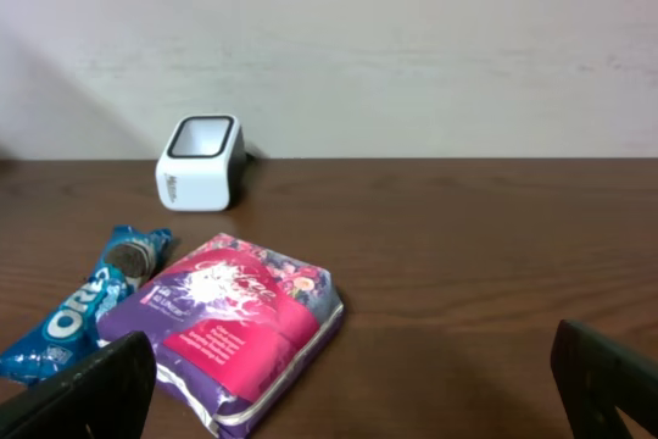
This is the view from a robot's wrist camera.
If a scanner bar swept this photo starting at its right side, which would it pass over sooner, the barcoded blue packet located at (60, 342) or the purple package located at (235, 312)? the purple package
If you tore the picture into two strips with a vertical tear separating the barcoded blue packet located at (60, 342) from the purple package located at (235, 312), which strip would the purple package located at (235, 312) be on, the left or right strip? right
